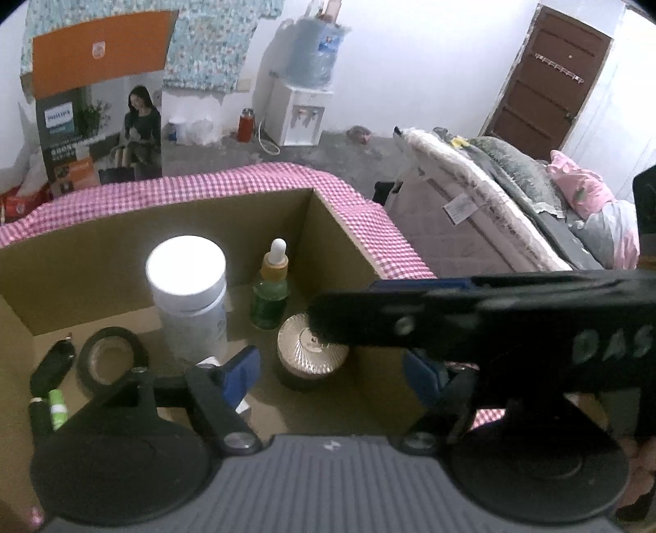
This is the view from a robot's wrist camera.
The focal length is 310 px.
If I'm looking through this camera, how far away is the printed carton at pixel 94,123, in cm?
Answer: about 63.9 centimetres
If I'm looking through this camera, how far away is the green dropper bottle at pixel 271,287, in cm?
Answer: about 24.0 centimetres
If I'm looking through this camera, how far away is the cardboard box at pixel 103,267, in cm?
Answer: about 19.8 centimetres
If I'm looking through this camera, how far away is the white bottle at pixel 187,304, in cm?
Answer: about 16.8 centimetres
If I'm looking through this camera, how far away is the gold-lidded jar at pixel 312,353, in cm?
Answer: about 23.0 centimetres
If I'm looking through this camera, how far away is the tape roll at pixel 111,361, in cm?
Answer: about 20.5 centimetres
